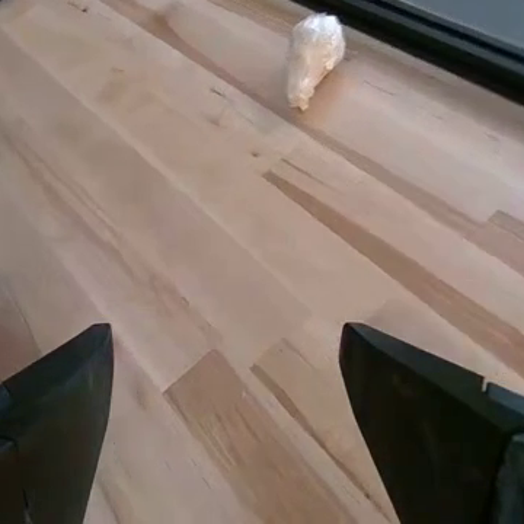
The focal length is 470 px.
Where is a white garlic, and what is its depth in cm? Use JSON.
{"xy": [318, 41], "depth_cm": 30.9}
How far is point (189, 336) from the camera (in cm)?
26.5
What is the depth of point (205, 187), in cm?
31.5
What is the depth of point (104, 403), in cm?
9.5
